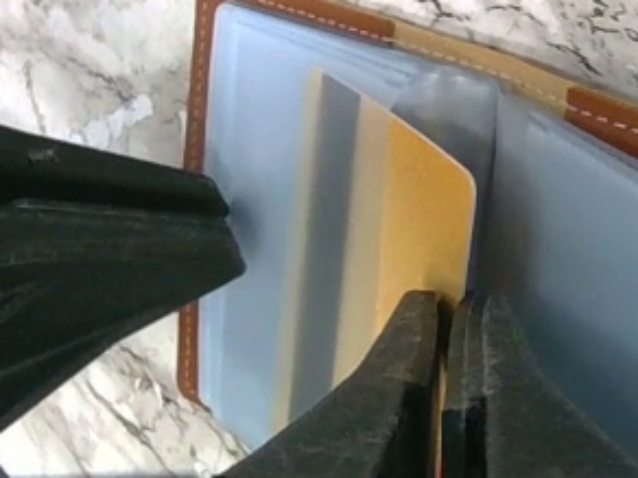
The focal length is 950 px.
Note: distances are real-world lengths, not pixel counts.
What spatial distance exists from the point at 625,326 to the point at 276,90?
0.285ft

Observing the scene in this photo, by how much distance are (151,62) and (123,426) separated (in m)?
0.110

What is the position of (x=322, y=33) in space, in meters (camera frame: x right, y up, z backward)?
(0.001, 0.038, -0.175)

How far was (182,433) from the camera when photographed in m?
0.262

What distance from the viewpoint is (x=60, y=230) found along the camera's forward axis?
169 mm

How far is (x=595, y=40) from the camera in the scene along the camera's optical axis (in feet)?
0.459

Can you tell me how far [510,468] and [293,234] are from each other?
11.3 centimetres

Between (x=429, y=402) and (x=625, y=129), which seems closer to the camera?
(x=429, y=402)

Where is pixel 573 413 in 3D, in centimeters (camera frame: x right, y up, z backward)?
(2.5, -1.7, -9.2)

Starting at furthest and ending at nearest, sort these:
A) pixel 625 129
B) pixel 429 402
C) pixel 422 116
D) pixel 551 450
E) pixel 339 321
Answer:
pixel 339 321 > pixel 422 116 > pixel 625 129 > pixel 429 402 > pixel 551 450

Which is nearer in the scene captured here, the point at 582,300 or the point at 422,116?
the point at 582,300

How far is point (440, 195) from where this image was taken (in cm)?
14.9

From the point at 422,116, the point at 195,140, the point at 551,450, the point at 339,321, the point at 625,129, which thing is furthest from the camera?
the point at 195,140

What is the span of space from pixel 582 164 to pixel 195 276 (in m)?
0.085

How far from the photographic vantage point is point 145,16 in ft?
0.760

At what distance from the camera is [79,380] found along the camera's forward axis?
11.85 inches

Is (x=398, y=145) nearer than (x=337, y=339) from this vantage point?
Yes

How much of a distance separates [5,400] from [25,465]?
0.171m

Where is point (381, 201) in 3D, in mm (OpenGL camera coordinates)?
(11, 6, -163)

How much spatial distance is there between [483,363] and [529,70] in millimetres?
56

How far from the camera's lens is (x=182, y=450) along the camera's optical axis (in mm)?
264

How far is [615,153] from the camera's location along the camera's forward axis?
0.128m

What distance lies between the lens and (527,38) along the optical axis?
14.9cm
